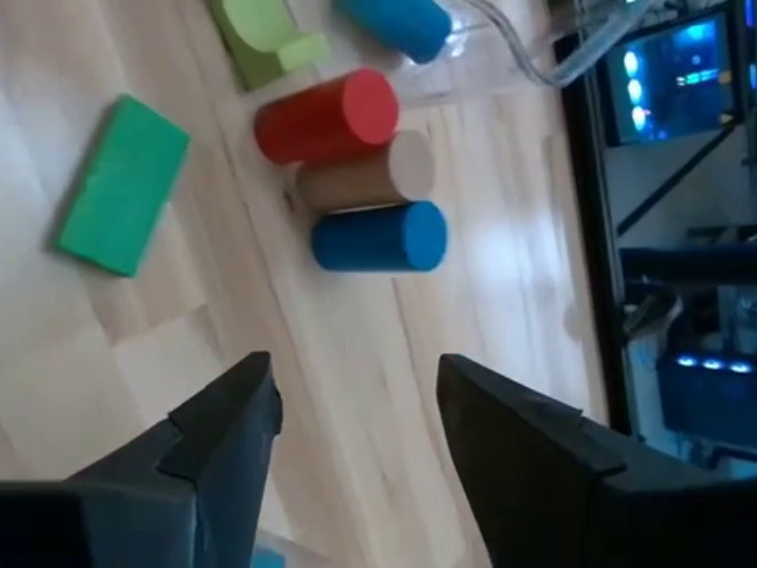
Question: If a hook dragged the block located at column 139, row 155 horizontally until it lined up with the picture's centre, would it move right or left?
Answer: Right

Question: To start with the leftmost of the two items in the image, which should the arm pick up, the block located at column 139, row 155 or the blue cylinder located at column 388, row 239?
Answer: The block

